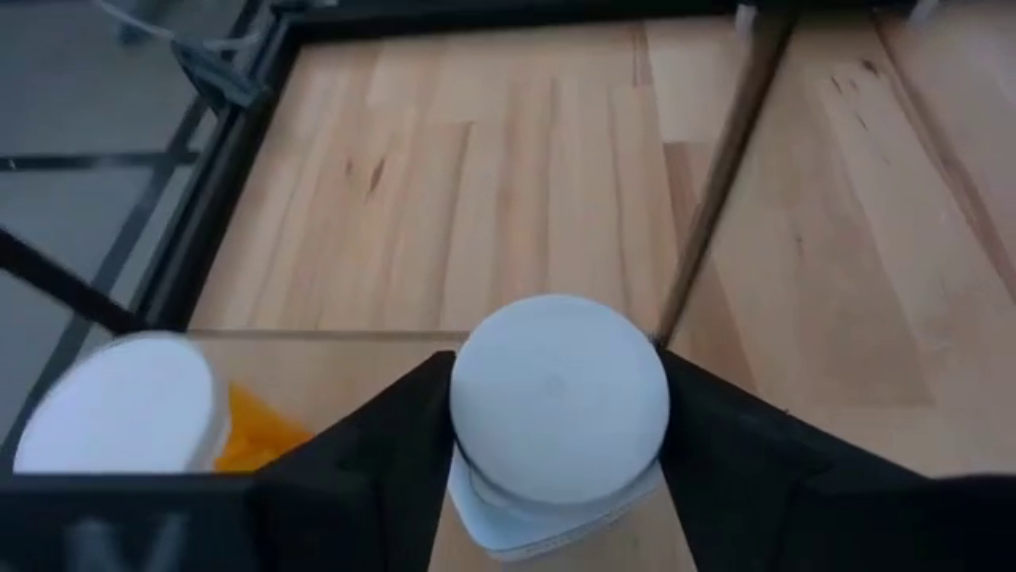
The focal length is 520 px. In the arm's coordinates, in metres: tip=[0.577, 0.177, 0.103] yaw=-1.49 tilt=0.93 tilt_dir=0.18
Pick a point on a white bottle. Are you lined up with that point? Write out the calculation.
White bottle: pixel (559, 396)
Spot straight below the gripper: (558, 380)
Error right in the image ≈ 0.001 m
Error up in the image ≈ -0.011 m
Image right, in the arm's axes = (cos(yaw), sin(yaw)) = (cos(-1.49), sin(-1.49)) = (0.081, -0.997)
Image up, in the arm's axes = (-sin(yaw), cos(yaw)) = (0.997, 0.081)
Move = error right × image right + error up × image up = 0.001 × (0.081, -0.997) + (-0.011) × (0.997, 0.081) = (-0.011, -0.002) m
Goal = tip + move = (0.577, 0.177) + (-0.011, -0.002) = (0.566, 0.175) m
Length of the move = √((-0.011)² + (-0.002)²) = 0.011 m
Lined up (within 0.02 m)? 0.011 < 0.02, so yes
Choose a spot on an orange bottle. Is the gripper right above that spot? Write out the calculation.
Orange bottle: pixel (134, 417)
Spot straight below the gripper: (558, 380)
Error right in the image ≈ -0.088 m
Error up in the image ≈ -0.008 m
Image right, in the arm's axes = (cos(yaw), sin(yaw)) = (cos(-1.49), sin(-1.49)) = (0.081, -0.997)
Image up, in the arm's axes = (-sin(yaw), cos(yaw)) = (0.997, 0.081)
Move = error right × image right + error up × image up = -0.088 × (0.081, -0.997) + (-0.008) × (0.997, 0.081) = (-0.015, 0.087) m
Goal = tip + move = (0.577, 0.177) + (-0.015, 0.087) = (0.562, 0.264) m
Length of the move = √((-0.015)² + 0.087²) = 0.088 m
Lined up (within 0.02 m)? 0.088 ≥ 0.02, so no
